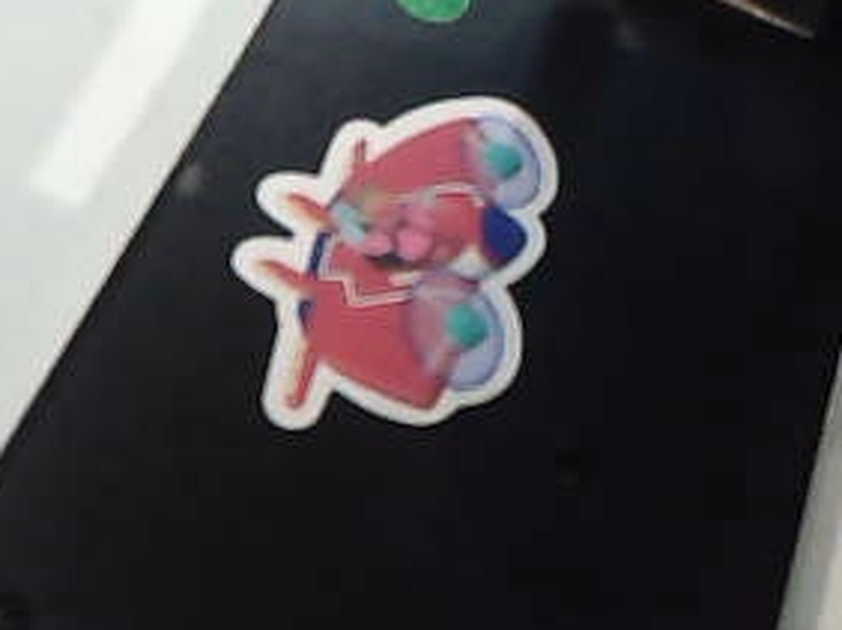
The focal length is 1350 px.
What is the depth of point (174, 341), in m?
0.142
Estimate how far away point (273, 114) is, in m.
0.161
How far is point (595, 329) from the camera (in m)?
0.155
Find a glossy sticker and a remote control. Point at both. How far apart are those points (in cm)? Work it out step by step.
Glossy sticker: pixel (398, 261), depth ≈ 15.4 cm
Remote control: pixel (556, 529), depth ≈ 14.1 cm
Difference in the image plane ≈ 3.2 cm
Depth difference = 15.4 - 14.1 = 1.3 cm
Straight-line distance = sqrt(difference in the image plane^2 + depth difference^2) = sqrt(3.2^2 + 1.3^2) = 3.5 cm
